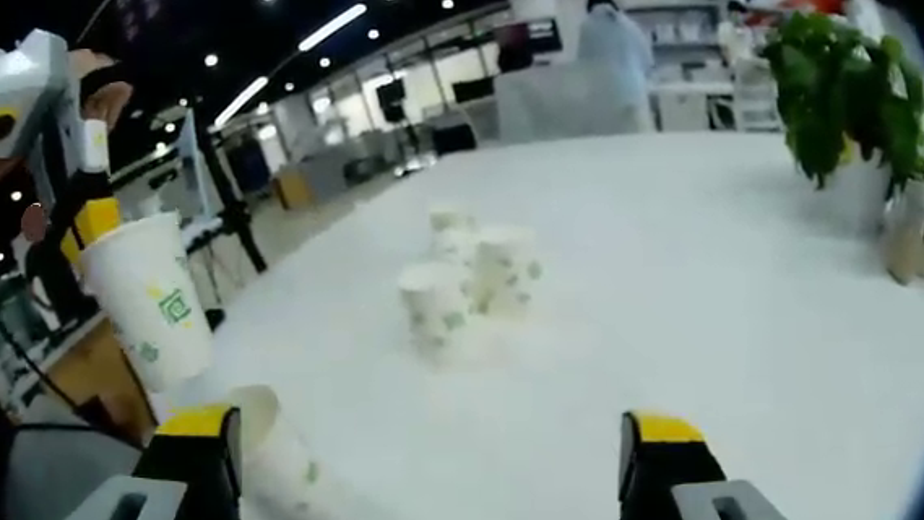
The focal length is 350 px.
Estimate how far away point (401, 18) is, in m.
4.61
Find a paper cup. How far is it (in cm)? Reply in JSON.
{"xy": [509, 268], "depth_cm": 30.4}
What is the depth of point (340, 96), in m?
5.13
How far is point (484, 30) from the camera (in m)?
4.49
